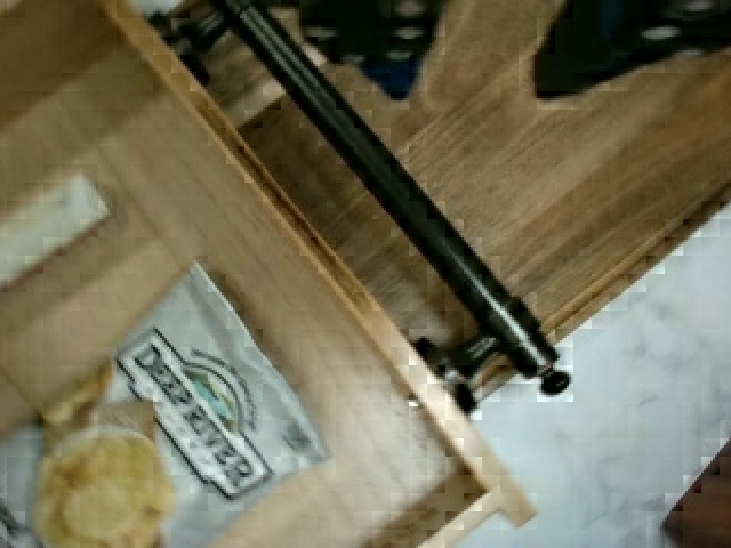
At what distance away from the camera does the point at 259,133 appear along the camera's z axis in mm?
438

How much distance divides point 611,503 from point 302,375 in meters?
0.194

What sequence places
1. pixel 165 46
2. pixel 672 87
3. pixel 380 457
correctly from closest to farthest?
pixel 165 46 → pixel 380 457 → pixel 672 87

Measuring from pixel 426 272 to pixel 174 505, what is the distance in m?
0.191

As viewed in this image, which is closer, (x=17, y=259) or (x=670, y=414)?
(x=17, y=259)

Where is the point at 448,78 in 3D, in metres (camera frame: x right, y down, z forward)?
(0.052, -0.122, 0.443)

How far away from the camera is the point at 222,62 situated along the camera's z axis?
44.3cm

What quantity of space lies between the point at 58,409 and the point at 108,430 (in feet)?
0.096

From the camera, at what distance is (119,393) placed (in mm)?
367

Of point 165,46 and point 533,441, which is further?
point 533,441

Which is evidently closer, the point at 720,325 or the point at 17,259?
the point at 17,259

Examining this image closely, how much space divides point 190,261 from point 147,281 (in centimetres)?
2.8

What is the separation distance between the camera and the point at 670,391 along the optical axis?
0.426 metres

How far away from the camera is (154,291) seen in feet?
1.332

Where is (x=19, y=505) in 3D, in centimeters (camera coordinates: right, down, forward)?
(-17.4, 11.7, 35.0)

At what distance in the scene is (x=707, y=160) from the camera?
432 millimetres

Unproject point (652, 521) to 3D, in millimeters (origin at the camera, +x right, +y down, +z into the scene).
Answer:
(165, 143, 416)

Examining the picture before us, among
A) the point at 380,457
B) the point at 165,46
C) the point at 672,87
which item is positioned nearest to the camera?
the point at 165,46

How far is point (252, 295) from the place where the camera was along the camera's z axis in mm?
406

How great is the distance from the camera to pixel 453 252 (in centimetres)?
35.3

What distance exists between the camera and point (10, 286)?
0.405 meters

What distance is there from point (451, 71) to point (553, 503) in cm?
26.8

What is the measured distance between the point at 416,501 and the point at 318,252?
15.2cm
